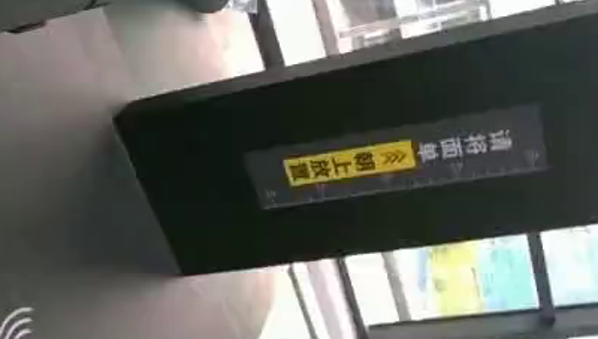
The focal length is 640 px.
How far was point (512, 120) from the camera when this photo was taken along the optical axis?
421 mm

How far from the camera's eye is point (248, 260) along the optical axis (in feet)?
1.729

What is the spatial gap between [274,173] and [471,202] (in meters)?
0.145

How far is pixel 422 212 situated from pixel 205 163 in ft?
0.551

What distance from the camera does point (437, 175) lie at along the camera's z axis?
1.483 feet

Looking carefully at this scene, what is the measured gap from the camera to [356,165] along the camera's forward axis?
0.464 metres

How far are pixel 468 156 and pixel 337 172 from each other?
9.4cm

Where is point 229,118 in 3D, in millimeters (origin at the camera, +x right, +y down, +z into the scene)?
(-51, -38, 473)

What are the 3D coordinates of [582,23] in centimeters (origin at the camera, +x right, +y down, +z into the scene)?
(17.3, -9.0, 38.4)

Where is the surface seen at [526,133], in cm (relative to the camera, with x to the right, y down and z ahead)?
(15.1, -2.4, 42.3)

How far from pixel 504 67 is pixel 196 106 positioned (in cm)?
22.0

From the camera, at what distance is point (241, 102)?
464mm

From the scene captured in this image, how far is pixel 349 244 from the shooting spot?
1.629 feet

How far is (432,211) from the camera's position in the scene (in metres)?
0.467

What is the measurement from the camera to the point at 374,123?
0.446 meters

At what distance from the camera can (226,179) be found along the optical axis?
19.59 inches

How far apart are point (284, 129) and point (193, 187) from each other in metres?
0.095

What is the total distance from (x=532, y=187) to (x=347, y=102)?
0.459 feet
